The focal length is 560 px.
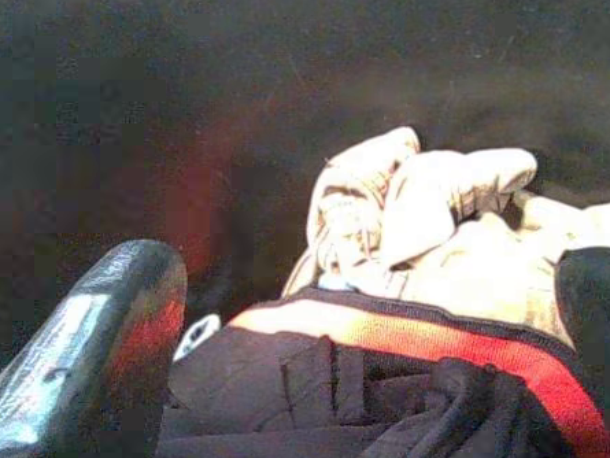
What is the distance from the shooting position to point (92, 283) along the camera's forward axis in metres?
0.080

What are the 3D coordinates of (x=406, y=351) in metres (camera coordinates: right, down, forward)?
(0.039, 0.047, 0.218)

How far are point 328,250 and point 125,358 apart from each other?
0.642ft

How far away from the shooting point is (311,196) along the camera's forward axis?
0.285 metres

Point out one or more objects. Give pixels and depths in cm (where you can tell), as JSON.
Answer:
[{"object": "red band", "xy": [516, 358]}, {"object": "beige cloth", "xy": [428, 225], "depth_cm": 24.1}]

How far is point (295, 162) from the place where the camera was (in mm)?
276

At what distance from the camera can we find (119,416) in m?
0.072

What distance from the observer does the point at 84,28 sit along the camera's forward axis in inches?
8.48

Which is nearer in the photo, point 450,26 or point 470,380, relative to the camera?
point 470,380

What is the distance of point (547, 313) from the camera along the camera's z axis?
0.711 feet

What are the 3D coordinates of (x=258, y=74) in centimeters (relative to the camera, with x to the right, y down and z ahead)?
(-2.0, -6.8, 24.7)

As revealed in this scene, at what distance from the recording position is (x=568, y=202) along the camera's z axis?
0.828 ft

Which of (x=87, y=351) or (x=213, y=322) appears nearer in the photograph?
(x=87, y=351)

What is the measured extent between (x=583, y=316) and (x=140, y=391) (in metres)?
0.072

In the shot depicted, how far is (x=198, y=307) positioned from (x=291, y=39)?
15.3 cm

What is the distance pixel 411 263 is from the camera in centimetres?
24.1

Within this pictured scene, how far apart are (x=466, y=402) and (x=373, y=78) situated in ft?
0.476

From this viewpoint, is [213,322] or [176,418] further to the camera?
[213,322]
